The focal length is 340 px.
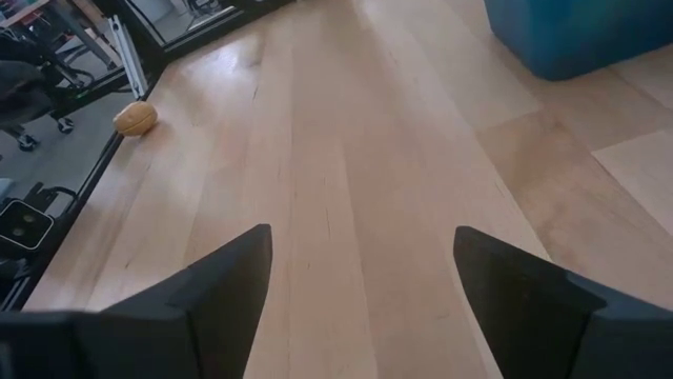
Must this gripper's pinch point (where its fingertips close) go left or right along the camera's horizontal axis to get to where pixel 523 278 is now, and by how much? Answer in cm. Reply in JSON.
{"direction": "right", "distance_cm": 3.1}

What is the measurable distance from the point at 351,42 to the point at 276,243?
277mm

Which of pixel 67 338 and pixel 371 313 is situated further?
pixel 371 313

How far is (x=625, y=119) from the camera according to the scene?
7.69 inches

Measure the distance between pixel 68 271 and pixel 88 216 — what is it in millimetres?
77

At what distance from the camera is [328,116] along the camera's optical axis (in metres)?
0.327

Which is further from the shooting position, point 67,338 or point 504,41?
point 504,41

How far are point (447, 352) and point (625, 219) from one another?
0.339 ft

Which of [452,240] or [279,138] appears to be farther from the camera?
[279,138]

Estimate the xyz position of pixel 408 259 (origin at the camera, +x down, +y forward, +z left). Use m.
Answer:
(0.039, 0.189, -0.040)

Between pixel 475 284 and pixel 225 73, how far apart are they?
1.664 feet

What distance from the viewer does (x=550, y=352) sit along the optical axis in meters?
0.067

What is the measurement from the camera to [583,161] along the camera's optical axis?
187mm

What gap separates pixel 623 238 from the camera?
0.496ft

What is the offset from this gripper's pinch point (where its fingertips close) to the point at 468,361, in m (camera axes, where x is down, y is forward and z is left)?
(0.054, 0.033, -0.045)

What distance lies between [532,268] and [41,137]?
4.412 meters

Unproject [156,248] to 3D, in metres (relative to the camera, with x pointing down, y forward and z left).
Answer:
(0.053, 0.298, 0.158)

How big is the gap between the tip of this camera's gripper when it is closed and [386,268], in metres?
0.087

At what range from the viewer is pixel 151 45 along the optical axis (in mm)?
644

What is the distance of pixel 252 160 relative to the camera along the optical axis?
33.0 cm

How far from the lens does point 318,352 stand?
172 millimetres

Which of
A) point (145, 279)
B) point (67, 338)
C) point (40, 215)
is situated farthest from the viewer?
point (40, 215)

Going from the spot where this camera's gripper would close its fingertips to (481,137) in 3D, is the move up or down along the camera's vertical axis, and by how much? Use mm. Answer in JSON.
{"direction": "up", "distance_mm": 53}

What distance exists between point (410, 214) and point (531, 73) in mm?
150

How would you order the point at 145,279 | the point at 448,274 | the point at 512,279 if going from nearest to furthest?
the point at 512,279 → the point at 448,274 → the point at 145,279

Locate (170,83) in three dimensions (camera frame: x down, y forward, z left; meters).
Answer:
(-0.182, 0.590, 0.287)

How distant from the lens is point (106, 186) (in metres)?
0.418
